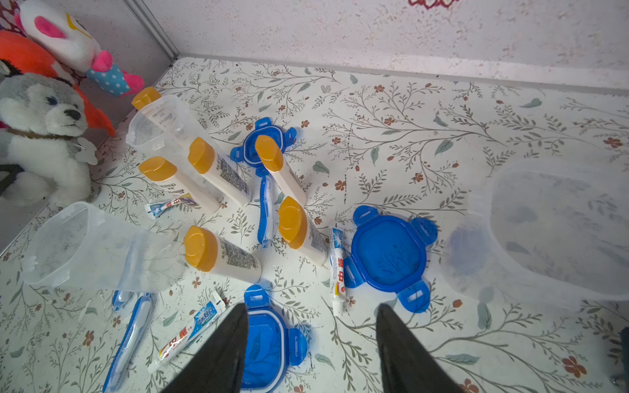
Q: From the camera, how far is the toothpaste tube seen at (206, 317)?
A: About 29 centimetres from the camera.
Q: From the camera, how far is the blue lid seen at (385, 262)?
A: About 27 centimetres from the camera.
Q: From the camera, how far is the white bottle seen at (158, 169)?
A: About 27 centimetres from the camera.
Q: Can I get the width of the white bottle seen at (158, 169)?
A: I'd put it at 4 centimetres.
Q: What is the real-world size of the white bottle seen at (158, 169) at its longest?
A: That's around 12 centimetres.
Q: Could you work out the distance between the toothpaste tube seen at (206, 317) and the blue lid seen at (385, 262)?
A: roughly 24 centimetres
